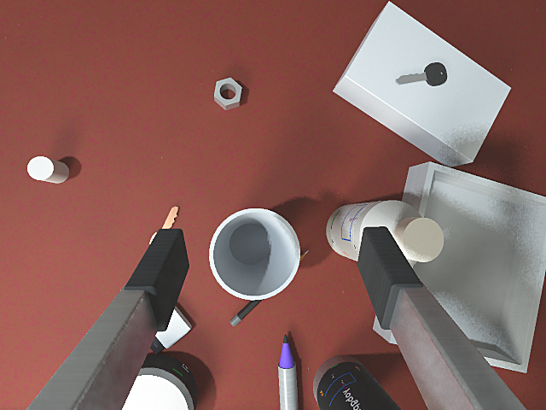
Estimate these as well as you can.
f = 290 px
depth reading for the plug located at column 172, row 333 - 28.0 cm
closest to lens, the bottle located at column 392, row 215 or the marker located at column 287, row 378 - The bottle
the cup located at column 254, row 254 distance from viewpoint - 29.9 cm
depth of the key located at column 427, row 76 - 29.3 cm
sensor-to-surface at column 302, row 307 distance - 30.7 cm
